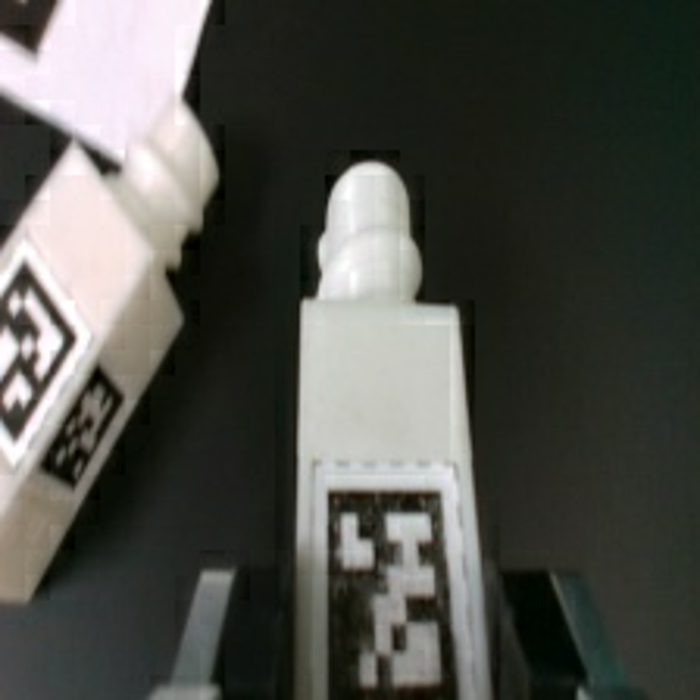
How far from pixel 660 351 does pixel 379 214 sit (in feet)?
0.406

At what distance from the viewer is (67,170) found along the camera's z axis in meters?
0.131

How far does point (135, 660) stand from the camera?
0.138 meters

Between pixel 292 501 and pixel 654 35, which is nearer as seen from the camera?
pixel 292 501

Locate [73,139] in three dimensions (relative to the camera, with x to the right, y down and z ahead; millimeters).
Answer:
(-93, -38, 164)

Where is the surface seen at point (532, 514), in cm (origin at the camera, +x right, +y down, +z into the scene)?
(5.6, 3.0, 15.5)

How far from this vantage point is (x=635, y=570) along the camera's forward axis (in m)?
0.155

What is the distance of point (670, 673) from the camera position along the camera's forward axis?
15.0 centimetres

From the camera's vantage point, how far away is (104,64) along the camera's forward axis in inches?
6.69

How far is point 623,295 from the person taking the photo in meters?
0.172

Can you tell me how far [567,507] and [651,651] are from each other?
34 millimetres

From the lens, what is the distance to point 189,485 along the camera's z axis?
147 mm

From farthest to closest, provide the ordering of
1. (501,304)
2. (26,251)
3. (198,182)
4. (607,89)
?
(607,89)
(501,304)
(198,182)
(26,251)

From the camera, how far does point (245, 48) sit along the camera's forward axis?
178mm

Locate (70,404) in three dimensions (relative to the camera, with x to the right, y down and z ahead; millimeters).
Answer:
(-70, 8, 122)

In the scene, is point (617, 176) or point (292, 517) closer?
point (292, 517)

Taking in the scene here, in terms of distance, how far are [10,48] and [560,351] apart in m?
0.195

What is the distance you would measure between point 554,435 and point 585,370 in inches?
0.71

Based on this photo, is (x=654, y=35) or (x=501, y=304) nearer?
(x=501, y=304)

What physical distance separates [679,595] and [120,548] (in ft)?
0.558

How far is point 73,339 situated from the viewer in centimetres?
12.3

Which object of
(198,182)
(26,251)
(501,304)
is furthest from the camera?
(501,304)

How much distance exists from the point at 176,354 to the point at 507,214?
115 millimetres
